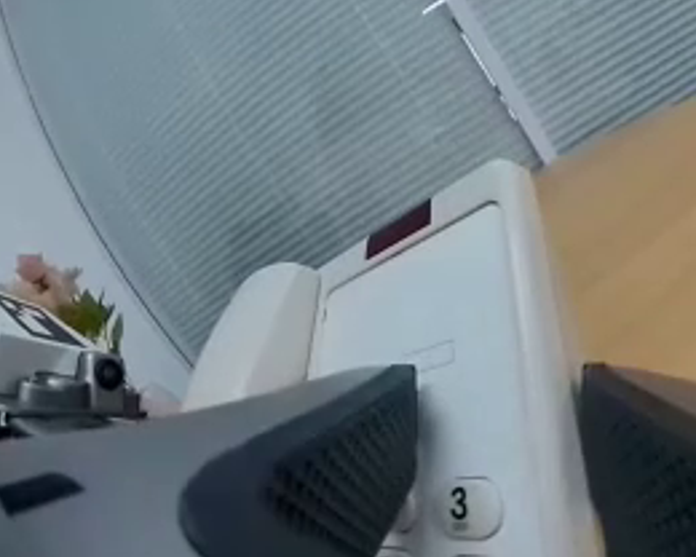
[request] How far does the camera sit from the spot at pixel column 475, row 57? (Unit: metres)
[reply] 0.678
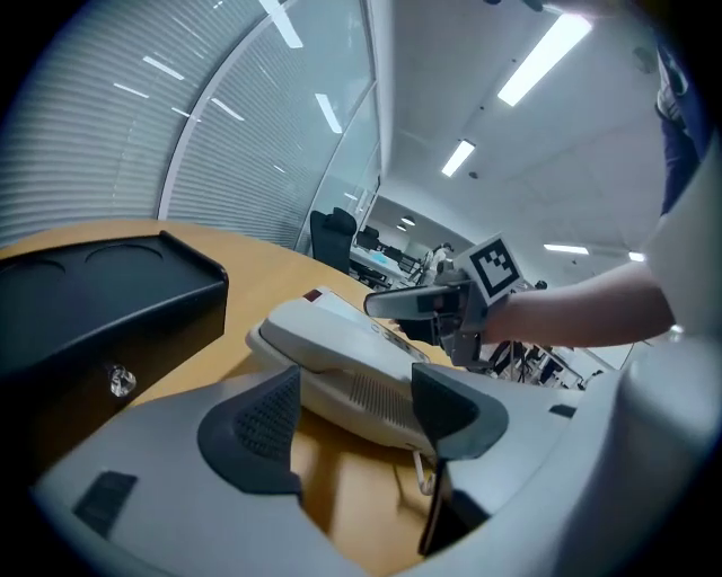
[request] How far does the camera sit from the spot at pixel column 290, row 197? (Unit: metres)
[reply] 1.048
